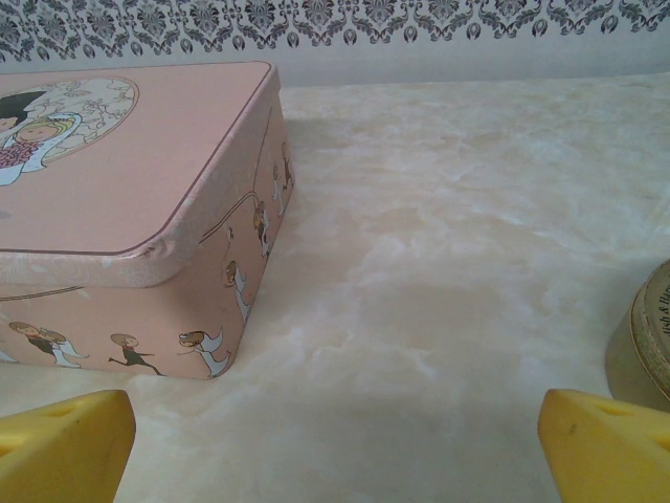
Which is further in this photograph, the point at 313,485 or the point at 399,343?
the point at 399,343

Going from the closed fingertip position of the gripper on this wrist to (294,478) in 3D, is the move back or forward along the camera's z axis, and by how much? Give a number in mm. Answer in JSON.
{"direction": "forward", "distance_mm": 68}

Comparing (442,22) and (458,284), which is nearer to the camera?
(458,284)

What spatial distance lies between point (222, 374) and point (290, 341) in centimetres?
3.6

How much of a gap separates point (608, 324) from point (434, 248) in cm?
9.6

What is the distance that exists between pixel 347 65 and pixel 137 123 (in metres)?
0.283

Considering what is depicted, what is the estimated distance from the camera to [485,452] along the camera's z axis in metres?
0.162

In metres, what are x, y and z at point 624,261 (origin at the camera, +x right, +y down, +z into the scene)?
(0.161, 0.006, 0.227)

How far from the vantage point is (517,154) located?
1.019 ft

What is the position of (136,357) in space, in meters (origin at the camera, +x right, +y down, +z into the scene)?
(-0.094, 0.050, 0.191)

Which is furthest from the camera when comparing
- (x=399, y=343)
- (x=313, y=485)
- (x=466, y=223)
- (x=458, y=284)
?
(x=466, y=223)

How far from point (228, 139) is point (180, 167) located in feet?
0.090

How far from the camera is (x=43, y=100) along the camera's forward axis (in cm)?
24.2

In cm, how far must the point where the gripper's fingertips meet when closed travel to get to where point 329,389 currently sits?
9.8

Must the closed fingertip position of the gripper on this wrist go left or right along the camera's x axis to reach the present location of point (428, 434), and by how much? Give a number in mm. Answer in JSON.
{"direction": "right", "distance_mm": 37}

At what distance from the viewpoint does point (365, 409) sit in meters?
0.179

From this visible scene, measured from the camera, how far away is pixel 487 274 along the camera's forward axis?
22.9 centimetres

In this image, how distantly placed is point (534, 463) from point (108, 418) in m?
0.152

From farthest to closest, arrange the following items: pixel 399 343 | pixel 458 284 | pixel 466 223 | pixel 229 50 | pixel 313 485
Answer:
pixel 229 50 > pixel 466 223 > pixel 458 284 > pixel 399 343 > pixel 313 485

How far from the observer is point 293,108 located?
40.2 cm

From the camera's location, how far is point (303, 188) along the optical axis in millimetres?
303

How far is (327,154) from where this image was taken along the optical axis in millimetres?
335

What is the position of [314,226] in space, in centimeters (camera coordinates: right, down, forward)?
(-1.5, -1.6, 27.1)

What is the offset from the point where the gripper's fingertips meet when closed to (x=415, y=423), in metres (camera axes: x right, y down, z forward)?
(0.032, 0.038, 0.079)

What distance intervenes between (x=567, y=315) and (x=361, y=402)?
113mm

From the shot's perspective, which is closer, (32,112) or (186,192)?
(186,192)

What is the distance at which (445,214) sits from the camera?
26.9 cm
